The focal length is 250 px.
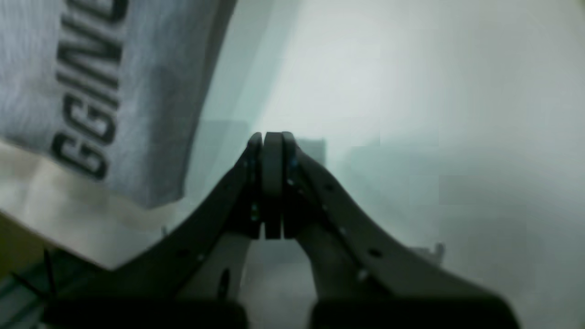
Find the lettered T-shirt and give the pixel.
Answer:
[151, 92]

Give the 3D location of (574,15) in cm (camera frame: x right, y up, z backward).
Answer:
(14.7, 7.8, -12.7)

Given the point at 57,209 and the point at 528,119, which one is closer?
the point at 528,119

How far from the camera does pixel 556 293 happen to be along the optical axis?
0.161 meters

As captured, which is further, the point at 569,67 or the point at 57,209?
the point at 57,209

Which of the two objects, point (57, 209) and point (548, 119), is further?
point (57, 209)

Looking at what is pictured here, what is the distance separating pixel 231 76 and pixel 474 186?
0.164 metres

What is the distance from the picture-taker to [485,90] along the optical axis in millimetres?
140

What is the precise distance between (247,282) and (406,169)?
141mm

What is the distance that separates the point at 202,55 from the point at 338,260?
0.140m

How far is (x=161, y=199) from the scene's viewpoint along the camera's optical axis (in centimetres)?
16.8

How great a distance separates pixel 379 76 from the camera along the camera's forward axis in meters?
0.146

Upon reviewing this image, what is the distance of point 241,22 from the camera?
14.9cm

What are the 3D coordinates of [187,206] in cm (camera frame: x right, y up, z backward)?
(-7.7, -3.0, -18.2)

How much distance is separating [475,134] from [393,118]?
0.048 meters

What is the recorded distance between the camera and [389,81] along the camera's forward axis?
0.478 feet

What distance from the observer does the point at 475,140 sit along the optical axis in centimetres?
14.7

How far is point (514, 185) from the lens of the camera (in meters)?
0.149
